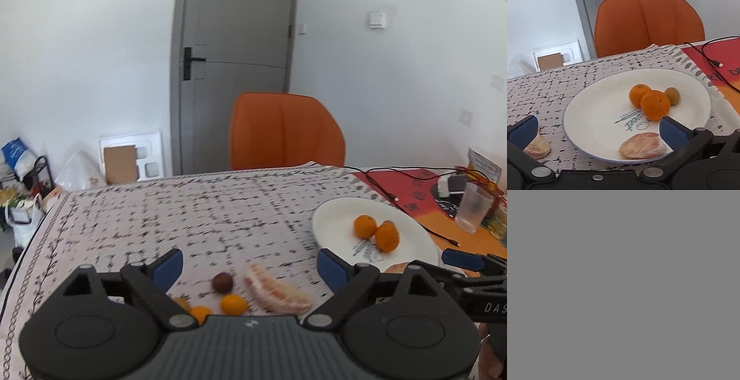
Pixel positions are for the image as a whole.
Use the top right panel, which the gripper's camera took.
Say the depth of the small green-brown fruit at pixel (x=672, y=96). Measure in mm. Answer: 279
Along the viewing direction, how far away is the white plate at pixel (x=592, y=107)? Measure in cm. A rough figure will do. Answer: 30
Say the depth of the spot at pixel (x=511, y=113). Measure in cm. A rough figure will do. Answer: 34
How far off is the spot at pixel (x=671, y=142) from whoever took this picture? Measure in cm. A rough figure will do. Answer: 12
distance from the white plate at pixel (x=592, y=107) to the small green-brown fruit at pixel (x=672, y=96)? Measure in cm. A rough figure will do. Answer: 13
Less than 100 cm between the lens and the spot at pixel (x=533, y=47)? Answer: No.
